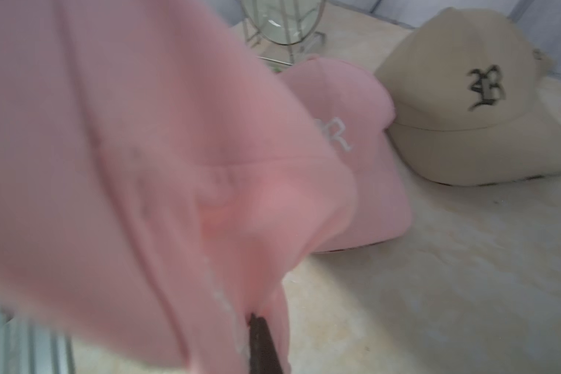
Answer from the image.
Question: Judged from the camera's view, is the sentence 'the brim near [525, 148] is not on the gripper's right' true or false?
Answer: false

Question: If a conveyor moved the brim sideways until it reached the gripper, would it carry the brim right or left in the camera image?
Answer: left

